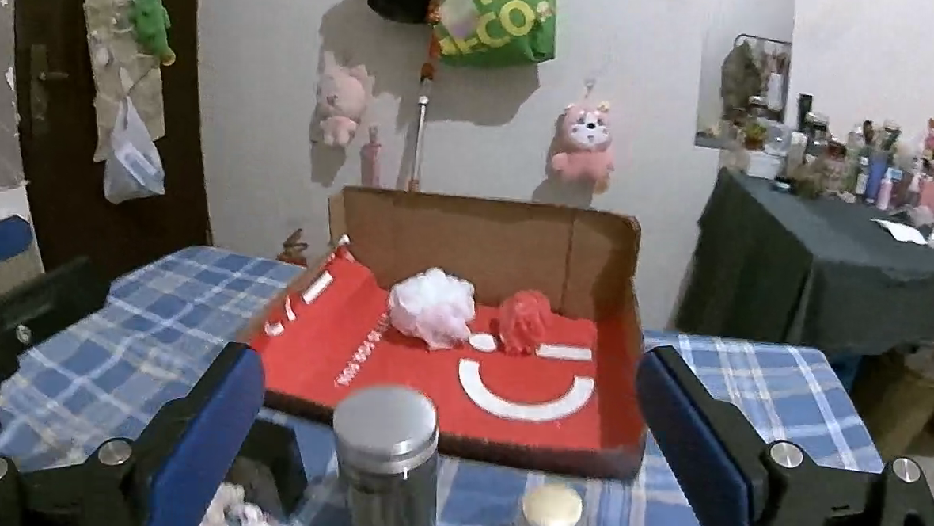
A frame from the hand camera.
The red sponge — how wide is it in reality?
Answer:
The real width of the red sponge is roughly 5 centimeters.
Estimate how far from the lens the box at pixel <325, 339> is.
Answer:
The camera is separated from the box at pixel <325, 339> by 50 centimeters.
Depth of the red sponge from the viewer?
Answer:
The range from the camera to the red sponge is 50 centimeters.
